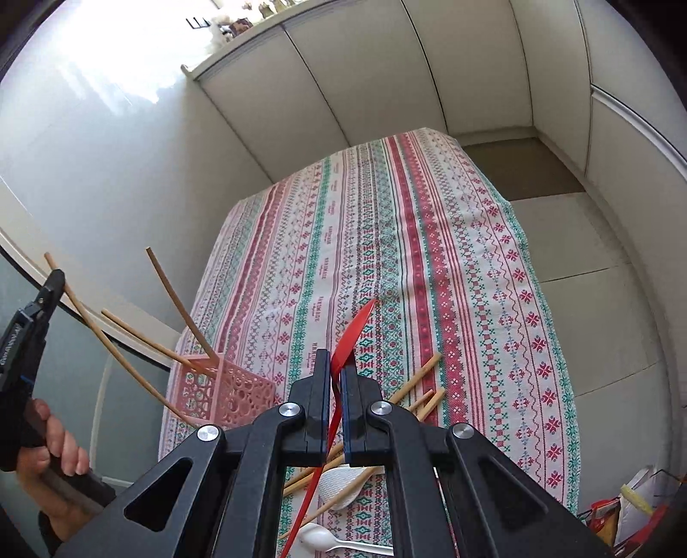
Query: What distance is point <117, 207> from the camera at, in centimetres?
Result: Roughly 45.3cm from the viewpoint.
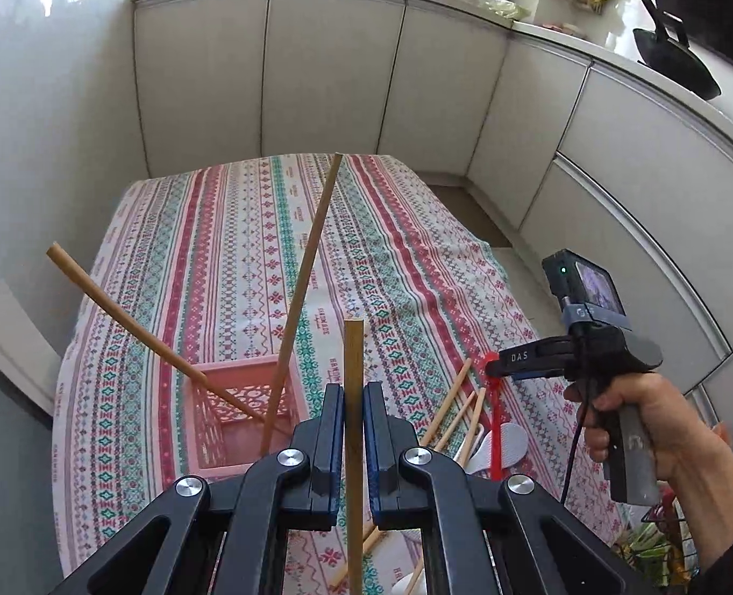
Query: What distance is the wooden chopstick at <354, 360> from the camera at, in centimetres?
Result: Roughly 11.7cm from the viewpoint.
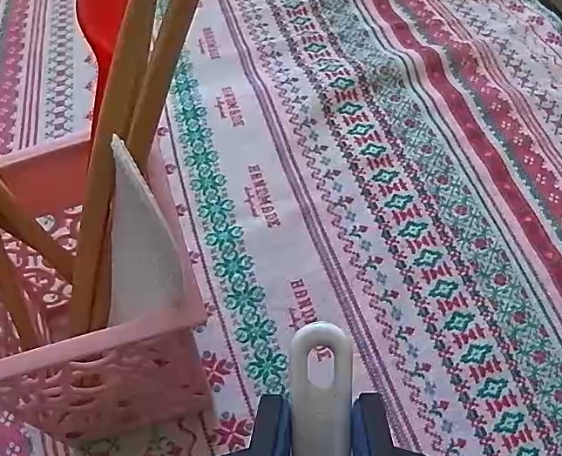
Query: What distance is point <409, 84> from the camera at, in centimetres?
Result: Roughly 33.0cm from the viewpoint.
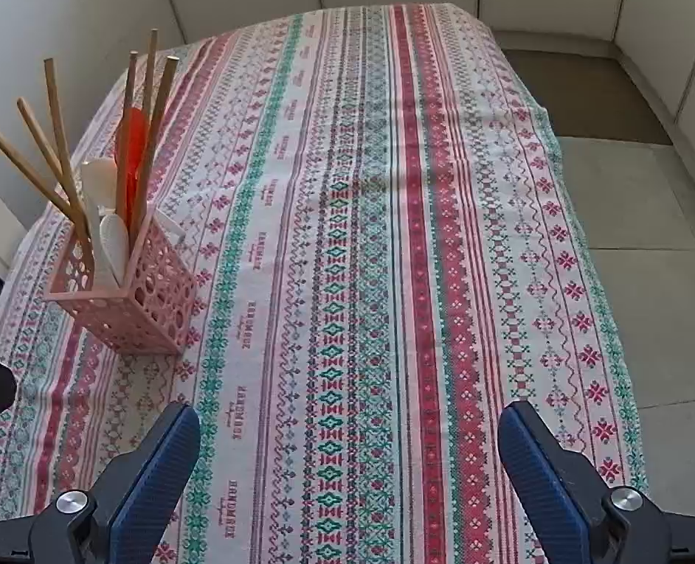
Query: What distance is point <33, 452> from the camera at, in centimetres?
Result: Roughly 30.2cm from the viewpoint.
